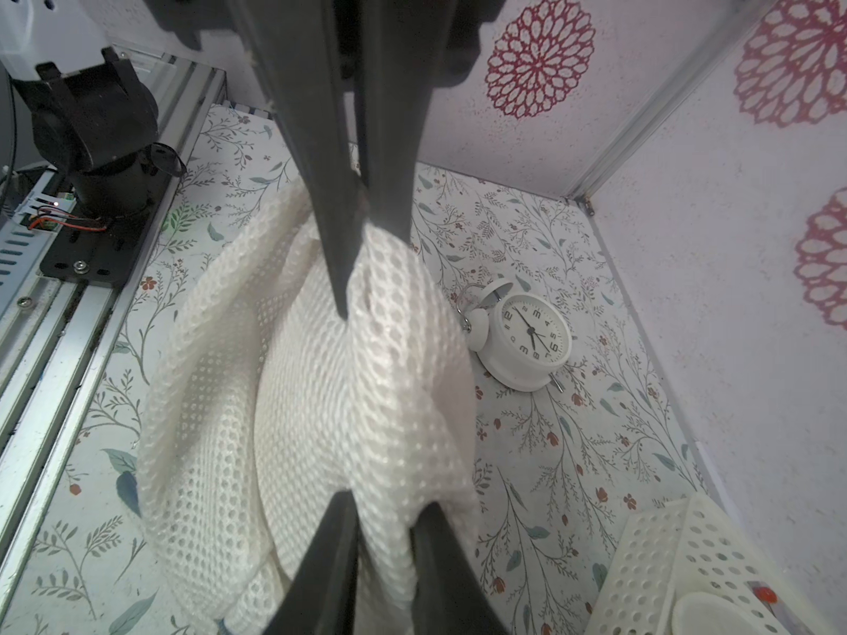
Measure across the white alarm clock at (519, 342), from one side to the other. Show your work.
Actual size ≈ 12.3 cm
Edges: (490, 373), (554, 307)
Apparent size = √((554 - 490)² + (373 - 307)²) = 92 px
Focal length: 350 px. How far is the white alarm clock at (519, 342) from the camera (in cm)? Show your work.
Distance = focal length · actual size / apparent size = 350 · 12.3 / 92 = 46.8 cm
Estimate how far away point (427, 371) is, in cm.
8.6
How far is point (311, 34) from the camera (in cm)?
7.2
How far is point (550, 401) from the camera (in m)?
0.458
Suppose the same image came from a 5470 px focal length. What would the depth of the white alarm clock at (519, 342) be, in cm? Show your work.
Distance = focal length · actual size / apparent size = 5470 · 12.3 / 92 = 731.3 cm
